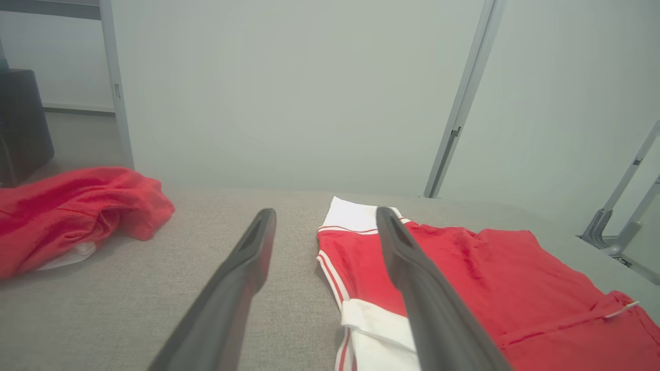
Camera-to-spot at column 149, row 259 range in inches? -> 10.9 inches
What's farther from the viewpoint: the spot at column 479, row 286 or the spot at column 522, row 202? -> The spot at column 522, row 202
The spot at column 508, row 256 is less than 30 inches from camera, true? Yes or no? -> Yes
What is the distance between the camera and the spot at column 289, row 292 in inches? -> 10.5 inches
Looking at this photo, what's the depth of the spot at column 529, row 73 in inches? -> 30.3 inches
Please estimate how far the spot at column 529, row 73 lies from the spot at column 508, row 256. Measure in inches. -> 28.0 inches
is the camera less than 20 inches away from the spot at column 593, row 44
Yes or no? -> No
